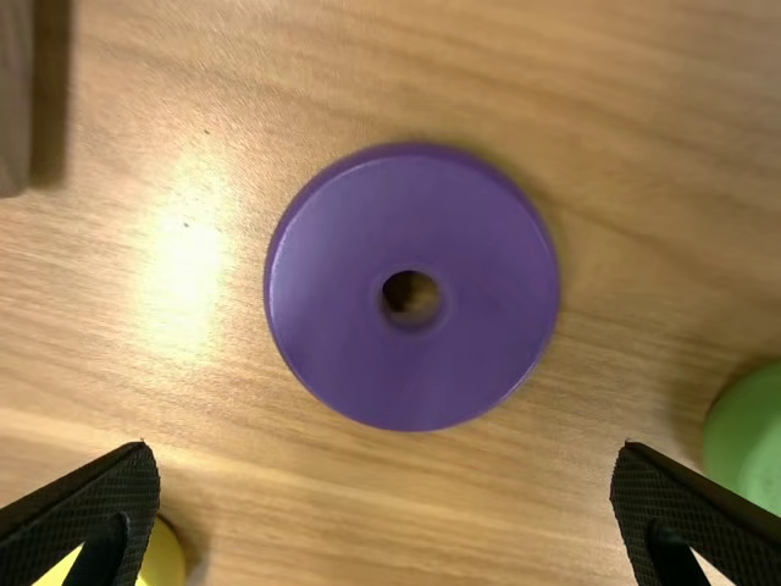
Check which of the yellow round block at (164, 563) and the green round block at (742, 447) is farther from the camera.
yellow round block
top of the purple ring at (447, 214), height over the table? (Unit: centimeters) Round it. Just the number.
2
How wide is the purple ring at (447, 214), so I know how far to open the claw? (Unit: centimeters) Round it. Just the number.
7
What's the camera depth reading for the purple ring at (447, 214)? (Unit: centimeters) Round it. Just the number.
11
